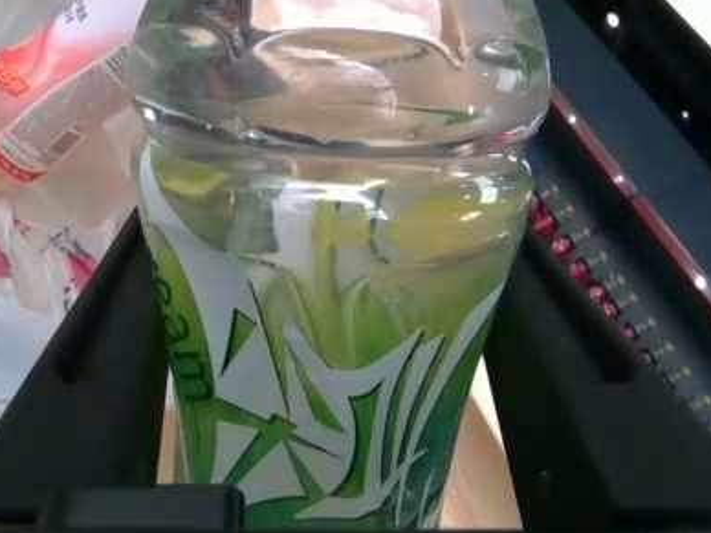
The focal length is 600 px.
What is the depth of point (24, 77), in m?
0.303
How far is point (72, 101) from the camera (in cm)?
30.6
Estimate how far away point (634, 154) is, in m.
1.953
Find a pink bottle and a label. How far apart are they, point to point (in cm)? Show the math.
Pink bottle: pixel (32, 101), depth ≈ 30.4 cm
Label: pixel (44, 134), depth ≈ 31.4 cm
Difference in the image plane ≈ 1.5 cm
Depth difference = 31.4 - 30.4 = 1.0 cm
Straight-line distance = √(difference in the image plane² + depth difference²) = √(1.5² + 1.0²) = 1.8 cm
